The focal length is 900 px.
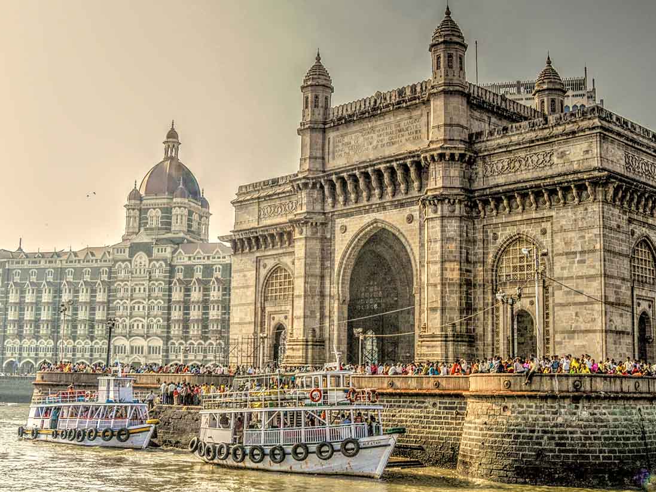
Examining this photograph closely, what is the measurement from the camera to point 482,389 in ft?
96.5

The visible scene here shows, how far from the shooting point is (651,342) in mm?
37303

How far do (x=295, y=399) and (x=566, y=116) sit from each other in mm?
15988

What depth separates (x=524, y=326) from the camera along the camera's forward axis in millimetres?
37469

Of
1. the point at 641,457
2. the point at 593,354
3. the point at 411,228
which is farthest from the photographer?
the point at 411,228

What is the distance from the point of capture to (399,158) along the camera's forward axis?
4094 cm

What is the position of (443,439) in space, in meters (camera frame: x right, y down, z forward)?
(4.12, 6.91, 31.94)

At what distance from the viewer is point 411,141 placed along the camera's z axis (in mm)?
41284

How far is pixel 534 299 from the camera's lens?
36374 millimetres

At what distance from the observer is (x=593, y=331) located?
3420cm

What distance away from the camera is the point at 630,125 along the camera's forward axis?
123ft

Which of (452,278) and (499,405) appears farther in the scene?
(452,278)

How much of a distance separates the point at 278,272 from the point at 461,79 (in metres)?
16.3

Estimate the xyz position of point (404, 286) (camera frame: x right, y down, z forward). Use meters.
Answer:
(3.66, 1.94, 42.79)

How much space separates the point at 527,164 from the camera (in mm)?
37249

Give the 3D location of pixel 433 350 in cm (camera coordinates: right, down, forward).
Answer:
(449, 443, 3794)

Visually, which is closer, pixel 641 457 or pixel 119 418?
pixel 641 457

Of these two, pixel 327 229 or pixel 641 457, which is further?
pixel 327 229

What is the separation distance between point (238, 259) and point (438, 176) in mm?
17411

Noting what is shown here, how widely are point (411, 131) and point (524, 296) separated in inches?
378

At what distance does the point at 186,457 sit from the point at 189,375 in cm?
714

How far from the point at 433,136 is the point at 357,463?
15654 millimetres

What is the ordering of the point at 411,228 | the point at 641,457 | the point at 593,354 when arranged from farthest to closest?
the point at 411,228 > the point at 593,354 > the point at 641,457
